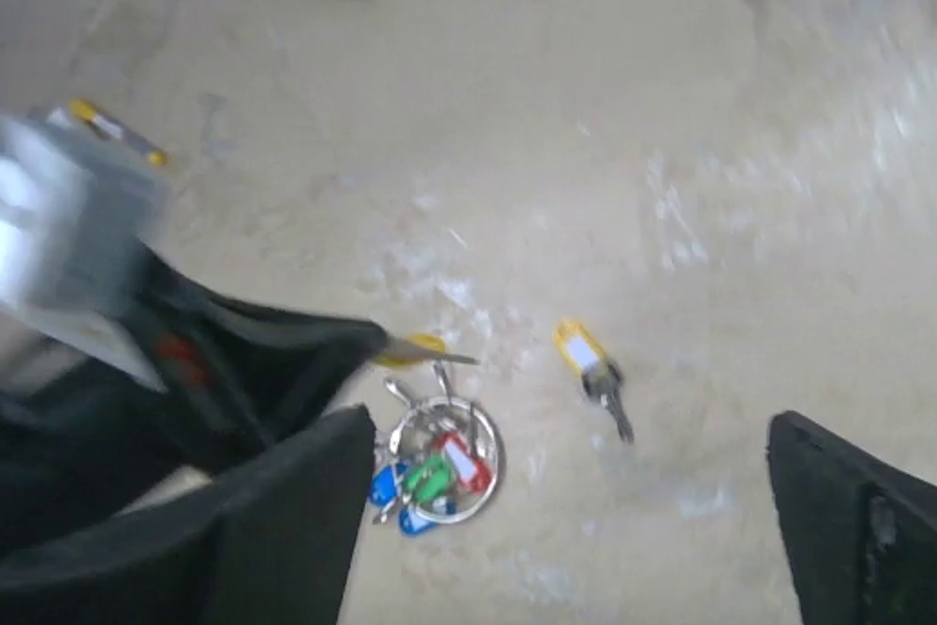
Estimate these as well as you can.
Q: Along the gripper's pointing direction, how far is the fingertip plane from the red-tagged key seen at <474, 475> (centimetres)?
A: 16 cm ahead.
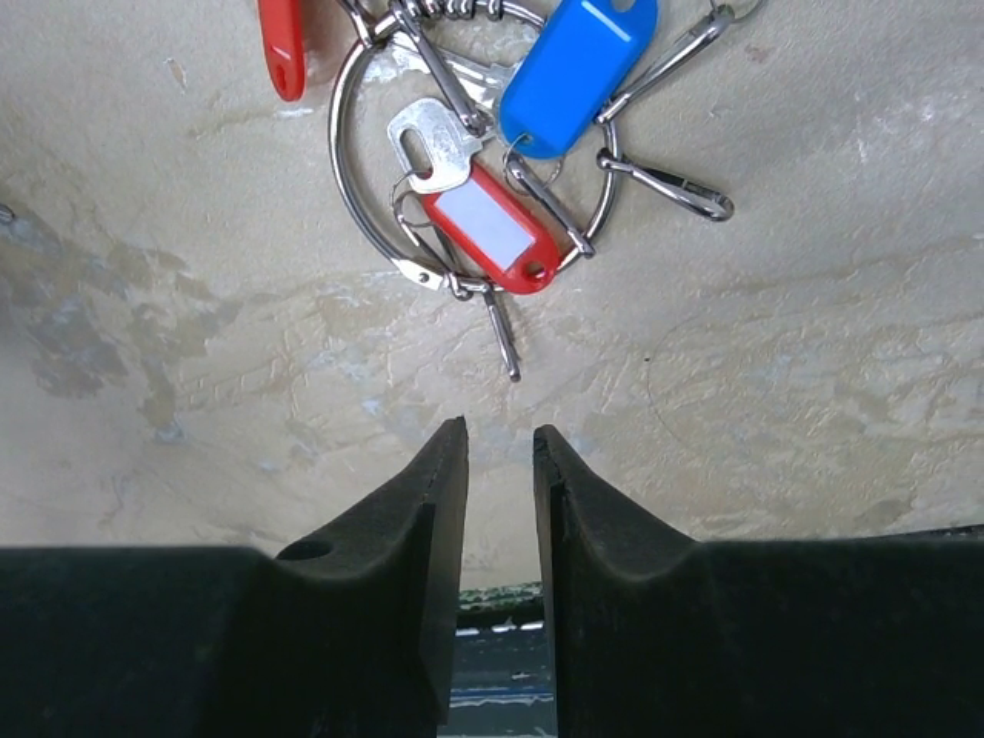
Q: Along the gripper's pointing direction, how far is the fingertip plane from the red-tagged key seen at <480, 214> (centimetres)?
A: 7 cm ahead.
